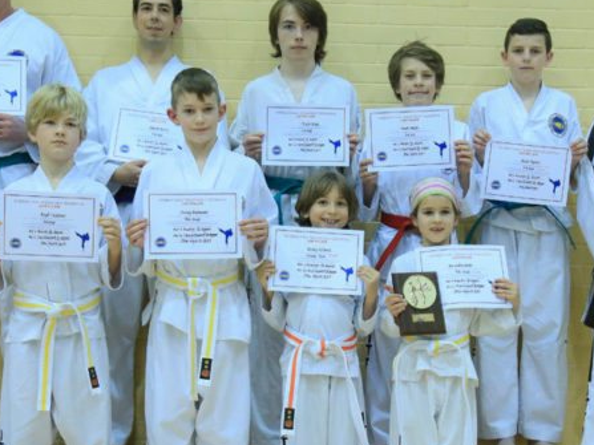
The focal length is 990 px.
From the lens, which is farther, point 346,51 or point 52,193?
point 346,51

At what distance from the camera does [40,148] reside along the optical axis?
13.9 ft

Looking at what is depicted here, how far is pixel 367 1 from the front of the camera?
5.33m

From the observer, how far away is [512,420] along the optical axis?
4731 millimetres

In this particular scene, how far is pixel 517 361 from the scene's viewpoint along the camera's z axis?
488 cm

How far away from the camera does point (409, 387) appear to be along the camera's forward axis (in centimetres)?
416

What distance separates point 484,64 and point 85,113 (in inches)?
86.6

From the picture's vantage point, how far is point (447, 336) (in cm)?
417

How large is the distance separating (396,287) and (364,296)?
0.14 metres

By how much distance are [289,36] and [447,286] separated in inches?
58.7

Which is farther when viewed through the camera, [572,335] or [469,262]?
[572,335]

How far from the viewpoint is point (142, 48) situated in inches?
198

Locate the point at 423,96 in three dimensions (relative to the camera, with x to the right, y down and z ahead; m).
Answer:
(0.60, -0.59, 4.74)

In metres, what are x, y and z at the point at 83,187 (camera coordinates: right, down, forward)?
(-0.91, -0.15, 4.21)

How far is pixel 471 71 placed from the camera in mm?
5321

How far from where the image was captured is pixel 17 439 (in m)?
4.07

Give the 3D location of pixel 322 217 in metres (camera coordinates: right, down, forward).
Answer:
(0.11, -0.02, 4.29)

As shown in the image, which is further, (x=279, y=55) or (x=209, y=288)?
(x=279, y=55)

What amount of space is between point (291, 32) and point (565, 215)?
1613mm

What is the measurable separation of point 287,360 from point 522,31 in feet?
6.64

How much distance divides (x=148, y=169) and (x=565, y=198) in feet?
6.33
